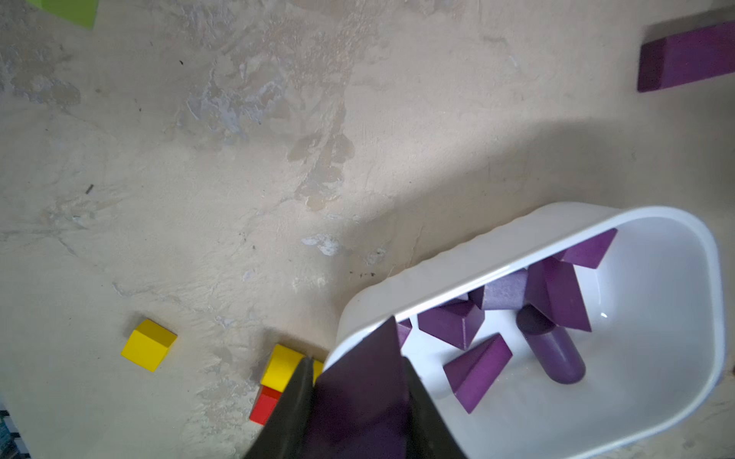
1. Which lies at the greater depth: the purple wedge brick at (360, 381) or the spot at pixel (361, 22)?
The spot at pixel (361, 22).
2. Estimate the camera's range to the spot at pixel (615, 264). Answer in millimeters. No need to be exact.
Approximately 201 mm.
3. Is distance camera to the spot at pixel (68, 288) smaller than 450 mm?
Yes.
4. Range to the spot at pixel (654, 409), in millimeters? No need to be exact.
Approximately 182 mm.
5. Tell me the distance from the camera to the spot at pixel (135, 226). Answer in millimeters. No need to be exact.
Approximately 201 mm.
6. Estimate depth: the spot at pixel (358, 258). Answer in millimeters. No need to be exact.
Approximately 210 mm.
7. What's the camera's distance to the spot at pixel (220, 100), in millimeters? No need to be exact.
Approximately 177 mm.
